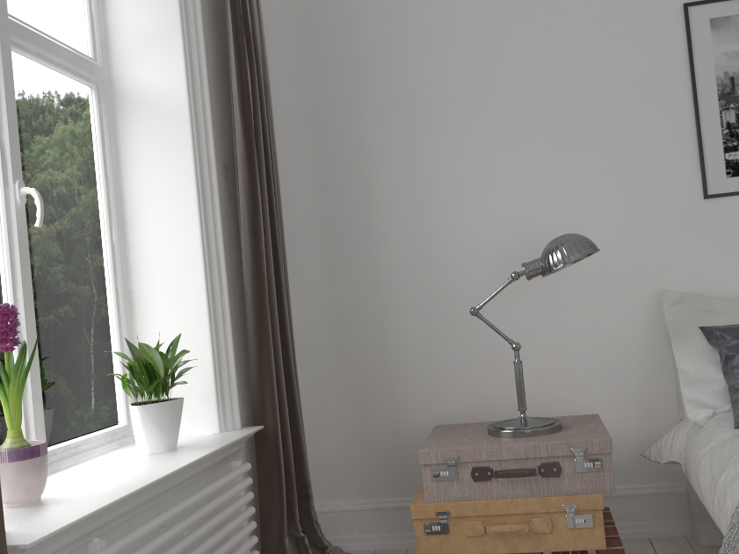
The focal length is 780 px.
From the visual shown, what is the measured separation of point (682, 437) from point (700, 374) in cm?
27

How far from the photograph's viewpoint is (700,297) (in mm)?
3027

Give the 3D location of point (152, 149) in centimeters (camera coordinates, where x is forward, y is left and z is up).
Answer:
(275, 76, 44)

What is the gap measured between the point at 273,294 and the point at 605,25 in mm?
1787

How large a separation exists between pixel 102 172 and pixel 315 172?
103 cm

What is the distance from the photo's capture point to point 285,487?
285cm

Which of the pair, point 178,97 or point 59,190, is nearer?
point 59,190

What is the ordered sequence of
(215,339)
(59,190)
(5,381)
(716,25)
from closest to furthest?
1. (5,381)
2. (59,190)
3. (215,339)
4. (716,25)

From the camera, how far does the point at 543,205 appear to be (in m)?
3.29

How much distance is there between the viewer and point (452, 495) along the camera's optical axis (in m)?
2.64

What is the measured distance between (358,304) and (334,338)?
0.19 m

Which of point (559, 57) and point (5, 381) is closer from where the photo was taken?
point (5, 381)

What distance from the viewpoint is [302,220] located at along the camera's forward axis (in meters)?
3.50

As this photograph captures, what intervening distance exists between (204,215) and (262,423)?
30.0 inches

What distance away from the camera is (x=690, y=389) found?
108 inches

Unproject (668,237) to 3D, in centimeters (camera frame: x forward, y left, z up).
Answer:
(319, -123, 16)

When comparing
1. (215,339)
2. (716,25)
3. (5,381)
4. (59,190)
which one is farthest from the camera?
(716,25)

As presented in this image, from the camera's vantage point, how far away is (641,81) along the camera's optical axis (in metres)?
3.22

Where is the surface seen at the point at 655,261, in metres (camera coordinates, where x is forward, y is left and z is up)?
(3.20, -1.18, 0.07)

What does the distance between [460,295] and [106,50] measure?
1680 mm

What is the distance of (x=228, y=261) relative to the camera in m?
2.84

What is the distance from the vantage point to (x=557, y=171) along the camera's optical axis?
3.28 meters

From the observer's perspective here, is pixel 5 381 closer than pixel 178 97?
Yes
